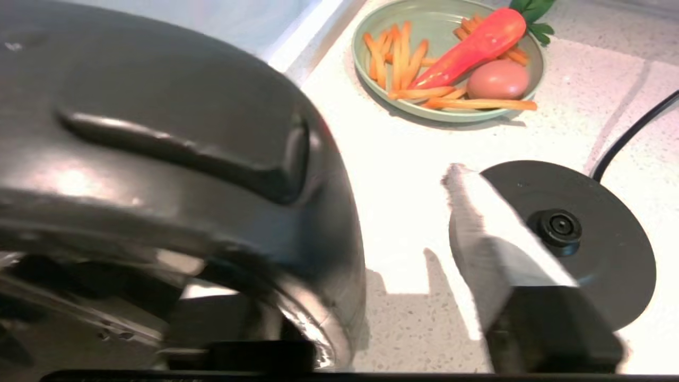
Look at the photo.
From this vantage point, how far off is the surface at <302, 31>, in meters? Number only.
0.346
Verify: the surface at <603, 243> has smaller depth from the camera than the surface at <324, 48>.
yes
Say the depth of the surface at <668, 114>. In meters, please. Number only.
0.343
Straight-line distance, the surface at <614, 277> to the surface at <603, 243>, in meters? Number only.
0.025
